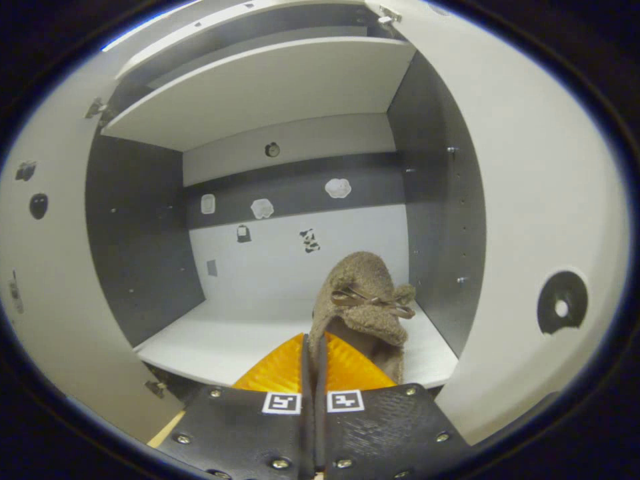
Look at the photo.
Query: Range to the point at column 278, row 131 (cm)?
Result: 39 cm
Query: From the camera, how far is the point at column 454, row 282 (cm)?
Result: 22 cm
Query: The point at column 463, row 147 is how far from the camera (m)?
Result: 0.15 m
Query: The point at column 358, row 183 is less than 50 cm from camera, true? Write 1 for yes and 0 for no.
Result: 1
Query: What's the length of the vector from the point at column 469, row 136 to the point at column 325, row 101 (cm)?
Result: 27 cm
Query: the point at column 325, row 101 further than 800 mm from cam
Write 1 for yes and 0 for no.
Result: 0
